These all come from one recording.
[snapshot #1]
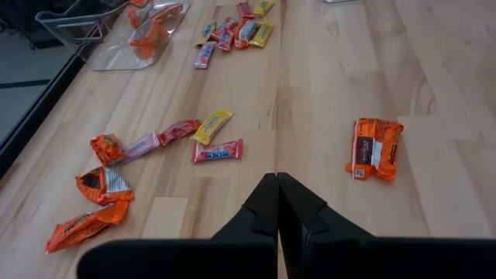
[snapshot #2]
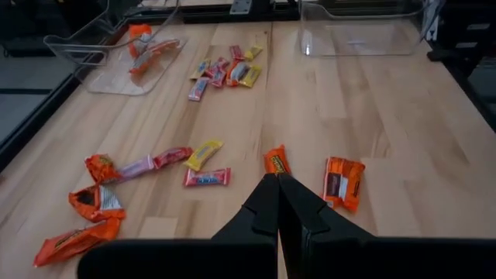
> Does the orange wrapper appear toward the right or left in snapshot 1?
Left
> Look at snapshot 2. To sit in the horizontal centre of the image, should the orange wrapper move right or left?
Left
